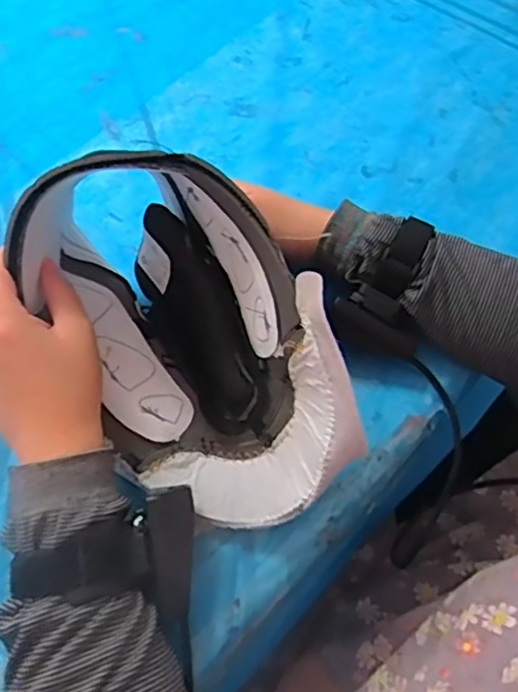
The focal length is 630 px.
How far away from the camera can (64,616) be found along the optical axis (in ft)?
1.19

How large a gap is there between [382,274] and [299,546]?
195mm

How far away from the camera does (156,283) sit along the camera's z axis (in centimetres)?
49.7

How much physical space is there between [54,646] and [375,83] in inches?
22.36

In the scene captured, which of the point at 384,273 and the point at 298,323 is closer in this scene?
the point at 298,323

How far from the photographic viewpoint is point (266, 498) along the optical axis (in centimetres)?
43.6

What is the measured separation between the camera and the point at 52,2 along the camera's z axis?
0.72 meters

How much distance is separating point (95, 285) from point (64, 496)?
15.9cm

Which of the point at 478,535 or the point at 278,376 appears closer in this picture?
the point at 278,376

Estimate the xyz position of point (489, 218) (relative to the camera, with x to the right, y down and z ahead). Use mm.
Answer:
(208, -116, 561)

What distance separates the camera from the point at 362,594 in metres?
0.62

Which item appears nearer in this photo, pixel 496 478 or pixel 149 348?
pixel 149 348

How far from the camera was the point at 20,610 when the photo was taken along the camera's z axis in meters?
0.37

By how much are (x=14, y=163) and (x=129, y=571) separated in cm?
40.6

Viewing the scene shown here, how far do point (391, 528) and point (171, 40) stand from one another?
1.917 feet

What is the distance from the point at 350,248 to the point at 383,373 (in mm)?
97

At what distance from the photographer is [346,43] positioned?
2.186 feet

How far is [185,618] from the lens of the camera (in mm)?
419

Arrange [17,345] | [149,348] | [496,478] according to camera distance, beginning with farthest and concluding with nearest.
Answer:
[496,478] → [149,348] → [17,345]

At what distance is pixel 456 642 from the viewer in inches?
14.32

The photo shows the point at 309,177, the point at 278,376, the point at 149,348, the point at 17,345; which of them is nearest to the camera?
the point at 17,345

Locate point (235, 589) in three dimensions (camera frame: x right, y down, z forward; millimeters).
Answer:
(-15, 151, 439)

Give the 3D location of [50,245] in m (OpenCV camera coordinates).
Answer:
(-0.150, -0.074, 0.448)
